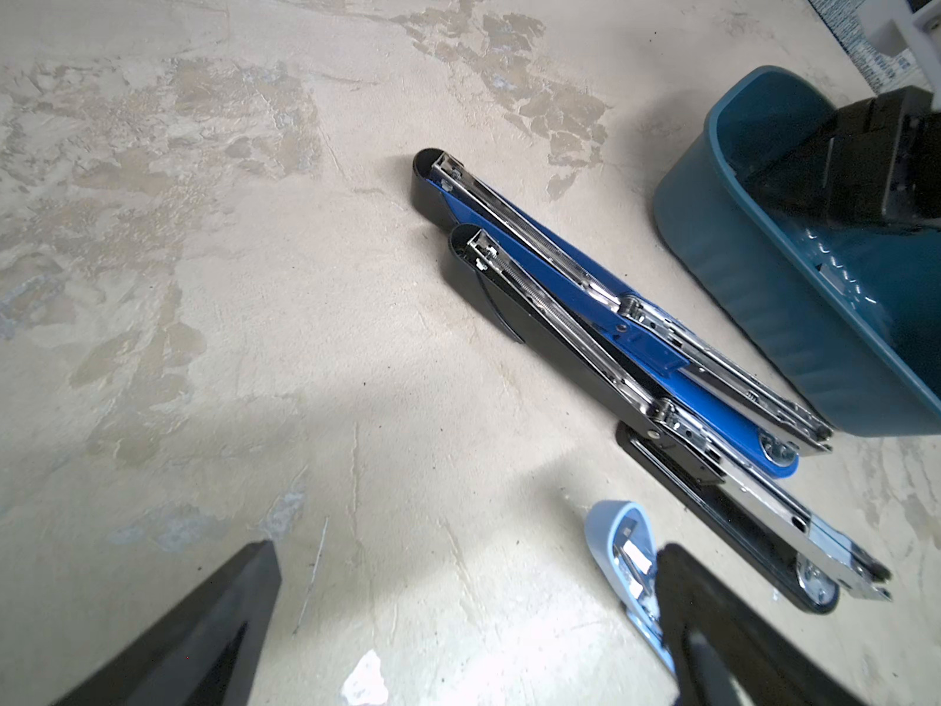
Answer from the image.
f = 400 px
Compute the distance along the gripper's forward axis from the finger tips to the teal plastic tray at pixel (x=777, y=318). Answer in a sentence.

Measured along the approach axis, the fingertips are short of the teal plastic tray at pixel (x=777, y=318) by 17.0 cm.

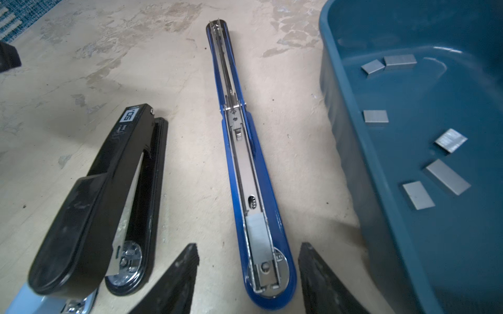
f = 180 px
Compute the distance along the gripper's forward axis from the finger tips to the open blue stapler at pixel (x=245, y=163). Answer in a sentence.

Measured along the approach axis, the fingertips are short of the open blue stapler at pixel (x=245, y=163) by 5.8 cm.

